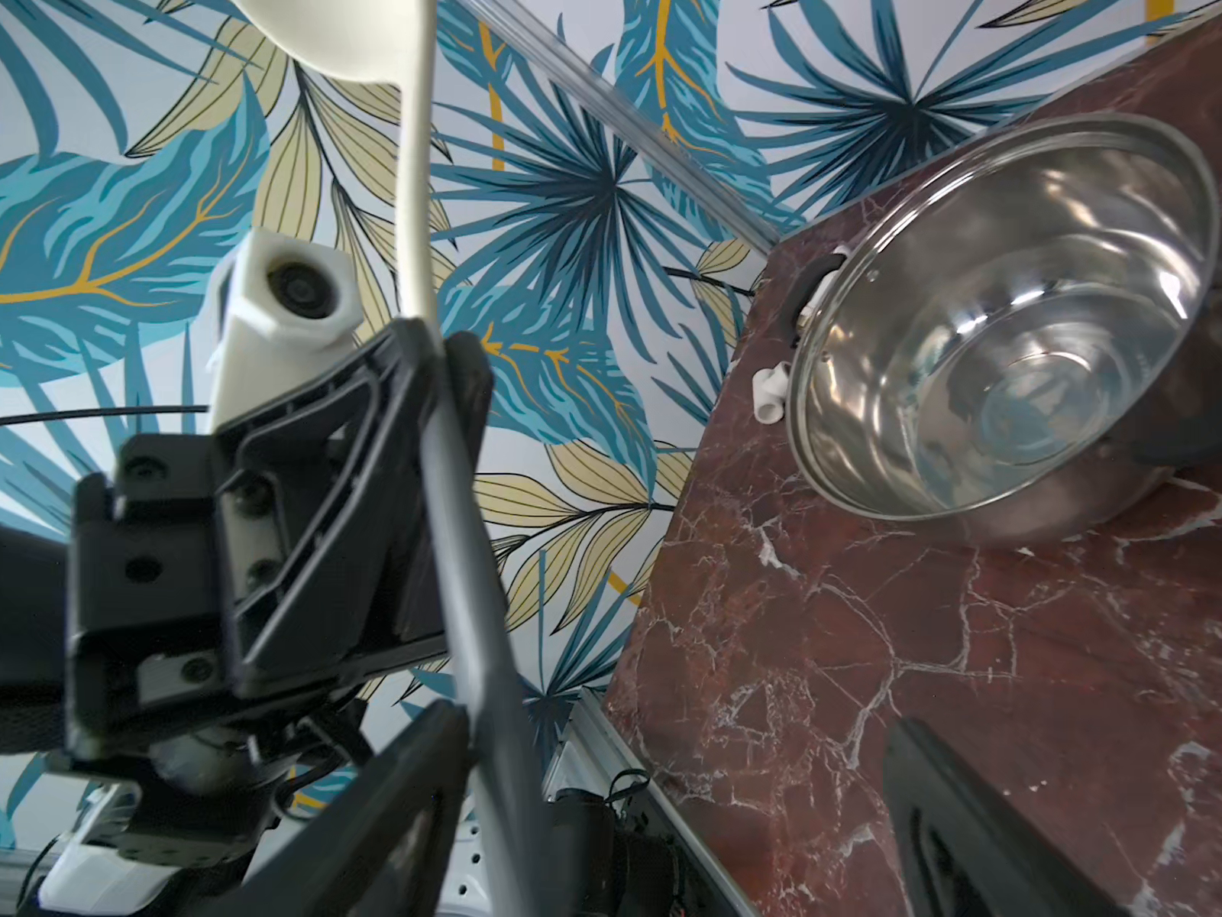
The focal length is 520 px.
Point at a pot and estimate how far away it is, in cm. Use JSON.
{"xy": [1020, 367], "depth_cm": 39.8}
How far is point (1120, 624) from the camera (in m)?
0.290
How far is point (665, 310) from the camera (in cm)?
80.7
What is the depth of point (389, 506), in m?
0.113
